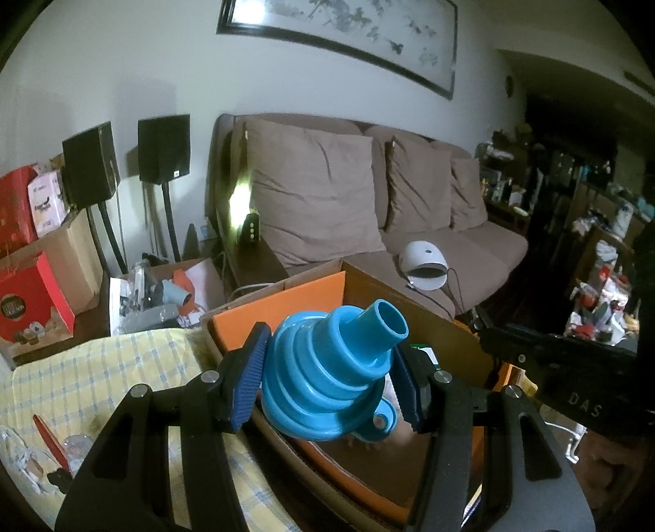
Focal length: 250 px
**Question:** What is the depth value of the smooth blue rubbery funnel @ <331, 368>?
**Answer:** The smooth blue rubbery funnel @ <331, 368> is at a depth of 3.2 in.

**Question:** How far from the camera would you say the spot at <339, 367> is?
**Answer:** In camera coordinates, the spot at <339, 367> has a depth of 3.2 in.

**Question:** Please give distance of the spot at <238, 302> from the spot at <422, 134>.
**Answer:** The 3D distance between the spot at <238, 302> and the spot at <422, 134> comes to 66.8 in.

**Question:** What's the camera's distance to the spot at <523, 167>?
**Answer:** The distance from the camera to the spot at <523, 167> is 77.3 in.

**Question:** Which is the more distant of the spot at <288, 262> and the spot at <466, 192>?
**Answer:** Between the spot at <288, 262> and the spot at <466, 192>, the greater distance from the camera belongs to the spot at <466, 192>.

**Question:** If you stretched a string from the spot at <288, 262> straight to the smooth blue rubbery funnel @ <331, 368>, how long would it be?
**Answer:** The smooth blue rubbery funnel @ <331, 368> lies at a distance from the spot at <288, 262> of about 28.8 in.

**Question:** What distance is the spot at <400, 144> from the camera at?
**Answer:** From where the picture was taken, the spot at <400, 144> is about 42.2 in away.

